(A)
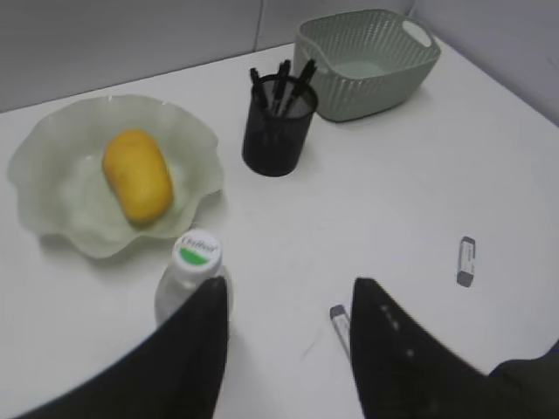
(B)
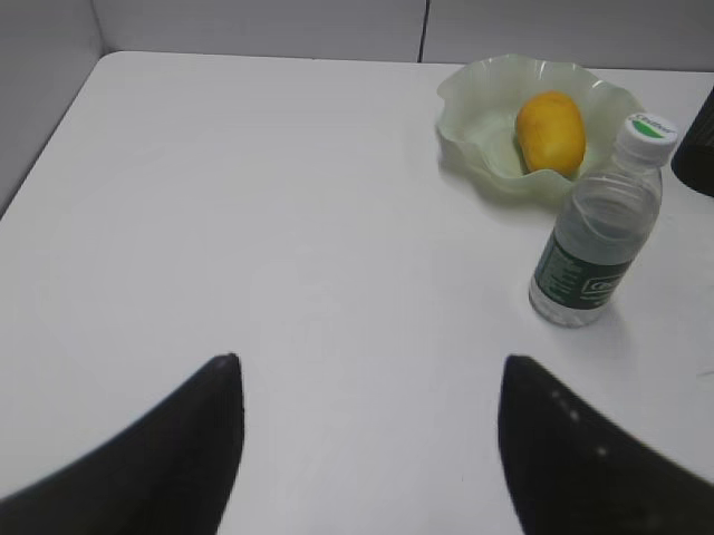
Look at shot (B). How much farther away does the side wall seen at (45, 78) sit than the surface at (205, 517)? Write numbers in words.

forty-four centimetres

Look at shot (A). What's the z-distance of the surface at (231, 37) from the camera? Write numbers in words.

sixty-eight centimetres

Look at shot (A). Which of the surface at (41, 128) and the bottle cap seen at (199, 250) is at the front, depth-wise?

the bottle cap seen at (199, 250)

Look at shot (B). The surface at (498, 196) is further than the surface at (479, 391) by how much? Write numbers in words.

fourteen centimetres

